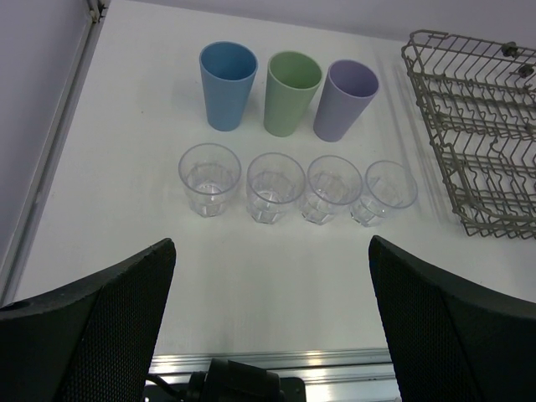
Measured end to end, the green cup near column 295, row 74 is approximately 13.9 cm.
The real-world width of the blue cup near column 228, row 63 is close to 7.4 cm.
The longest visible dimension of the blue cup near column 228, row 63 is 13.6 cm.
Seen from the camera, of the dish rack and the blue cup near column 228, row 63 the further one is the dish rack.
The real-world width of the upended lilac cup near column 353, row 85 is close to 7.2 cm.
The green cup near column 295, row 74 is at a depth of 55.2 cm.
